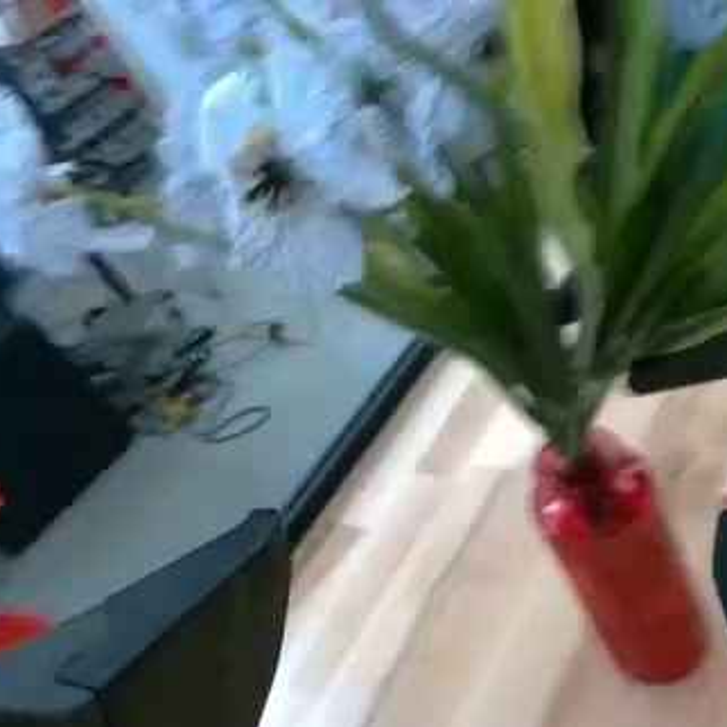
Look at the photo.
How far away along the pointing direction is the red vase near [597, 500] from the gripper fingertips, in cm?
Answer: About 15.6 centimetres
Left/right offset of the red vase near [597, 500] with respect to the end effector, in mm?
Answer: 49 millimetres to the right
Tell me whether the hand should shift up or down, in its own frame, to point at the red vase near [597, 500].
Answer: Down
